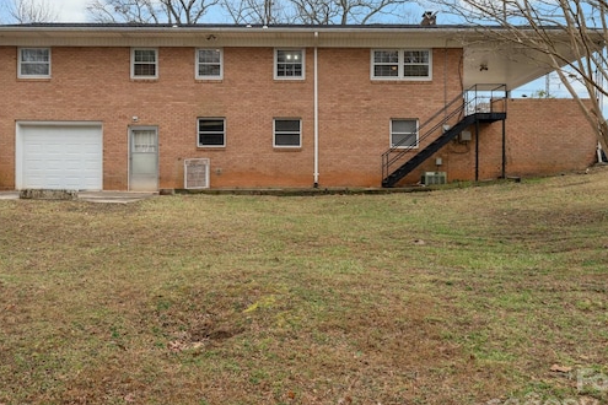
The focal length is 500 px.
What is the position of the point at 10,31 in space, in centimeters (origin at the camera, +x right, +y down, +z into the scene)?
(-914, -534, 1538)

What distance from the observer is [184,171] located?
52.2 feet

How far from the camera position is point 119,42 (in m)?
15.9

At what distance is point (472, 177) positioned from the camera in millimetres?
15898

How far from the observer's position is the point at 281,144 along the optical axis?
1611 cm

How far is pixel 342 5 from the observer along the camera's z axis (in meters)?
29.6

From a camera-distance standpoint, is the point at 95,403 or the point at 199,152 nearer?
the point at 95,403

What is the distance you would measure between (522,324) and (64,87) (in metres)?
16.0

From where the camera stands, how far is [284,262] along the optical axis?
5861mm

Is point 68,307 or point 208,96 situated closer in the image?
point 68,307

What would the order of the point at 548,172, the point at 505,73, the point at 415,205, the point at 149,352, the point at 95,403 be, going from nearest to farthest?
the point at 95,403 → the point at 149,352 → the point at 415,205 → the point at 548,172 → the point at 505,73

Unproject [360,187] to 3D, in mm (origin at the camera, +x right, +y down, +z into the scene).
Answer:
(1822, -502, 15987)

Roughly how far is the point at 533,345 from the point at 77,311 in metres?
3.52

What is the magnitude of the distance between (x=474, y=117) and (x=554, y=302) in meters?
11.4

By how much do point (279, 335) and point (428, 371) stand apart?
1109 mm

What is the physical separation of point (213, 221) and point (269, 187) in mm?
7107

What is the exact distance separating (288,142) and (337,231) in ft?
26.9

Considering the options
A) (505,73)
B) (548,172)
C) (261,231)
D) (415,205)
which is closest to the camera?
(261,231)

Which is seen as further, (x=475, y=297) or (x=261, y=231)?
(x=261, y=231)

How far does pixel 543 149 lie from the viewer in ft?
51.5

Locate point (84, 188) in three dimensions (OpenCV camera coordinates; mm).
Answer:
(-7054, -464, 16064)

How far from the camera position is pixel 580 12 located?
7.61 m

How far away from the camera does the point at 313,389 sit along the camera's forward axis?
9.60 feet
